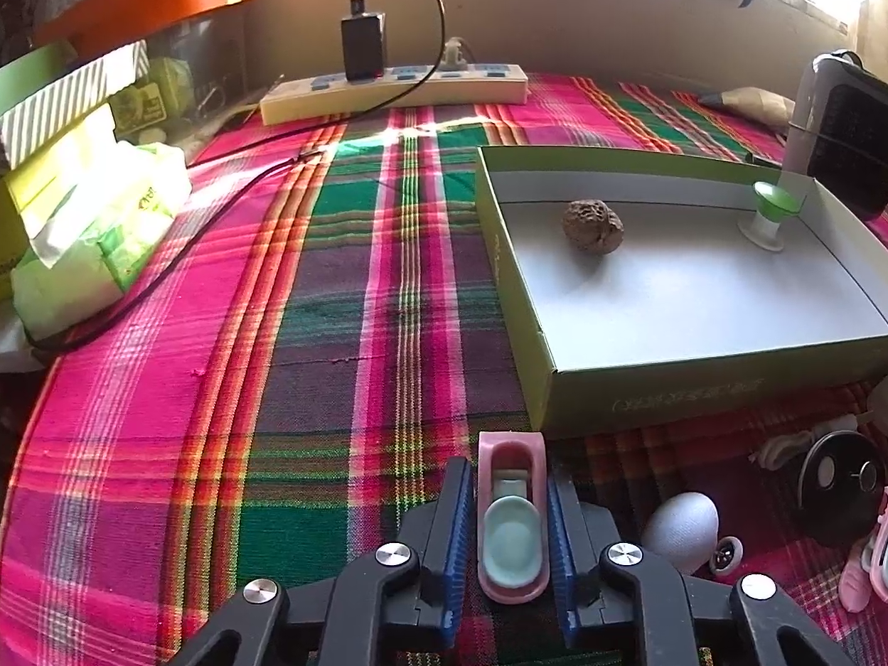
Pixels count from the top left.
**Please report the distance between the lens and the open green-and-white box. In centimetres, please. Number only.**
12.0

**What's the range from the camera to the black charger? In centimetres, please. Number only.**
31.1

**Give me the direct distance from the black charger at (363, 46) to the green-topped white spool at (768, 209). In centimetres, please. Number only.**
35.9

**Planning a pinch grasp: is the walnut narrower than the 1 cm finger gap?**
no

